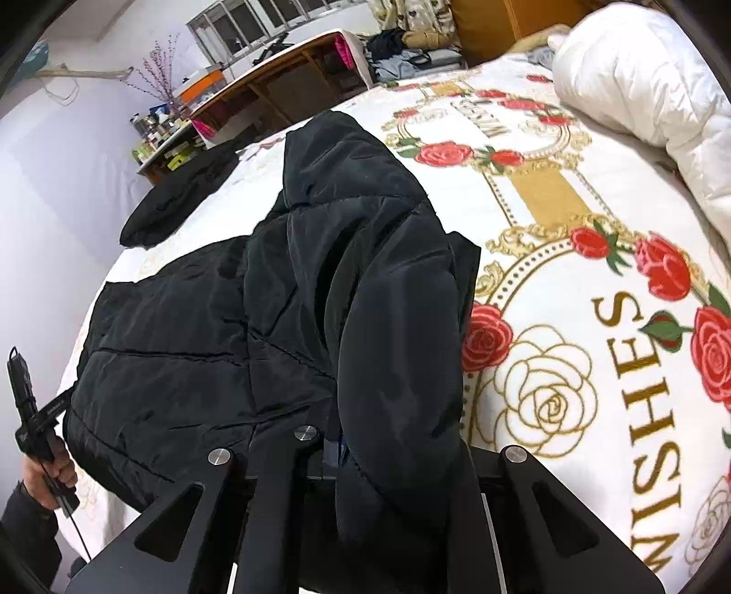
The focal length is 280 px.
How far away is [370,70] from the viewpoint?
100.5 centimetres

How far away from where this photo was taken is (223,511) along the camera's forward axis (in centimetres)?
4.9

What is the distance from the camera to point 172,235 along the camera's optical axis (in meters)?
0.664

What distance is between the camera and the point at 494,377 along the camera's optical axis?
19.1cm

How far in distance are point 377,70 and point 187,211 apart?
1.112 m

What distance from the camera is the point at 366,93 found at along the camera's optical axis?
2.647 feet

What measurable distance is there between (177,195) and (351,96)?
1012mm

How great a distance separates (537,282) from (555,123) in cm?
39.2

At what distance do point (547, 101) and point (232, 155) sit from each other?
98.1cm

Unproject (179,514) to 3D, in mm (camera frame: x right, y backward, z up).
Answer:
(-46, -44, -52)

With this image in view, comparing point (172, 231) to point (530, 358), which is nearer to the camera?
point (530, 358)

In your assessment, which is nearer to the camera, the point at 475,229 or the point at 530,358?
the point at 530,358

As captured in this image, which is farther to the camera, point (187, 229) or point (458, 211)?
point (187, 229)

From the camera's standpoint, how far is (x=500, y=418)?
172 millimetres

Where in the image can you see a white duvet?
(639, 92)

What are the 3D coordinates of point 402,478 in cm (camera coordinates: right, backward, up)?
(1.1, -6.7, -4.8)

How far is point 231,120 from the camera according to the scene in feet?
3.739

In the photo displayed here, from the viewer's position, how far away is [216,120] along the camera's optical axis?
3.353ft
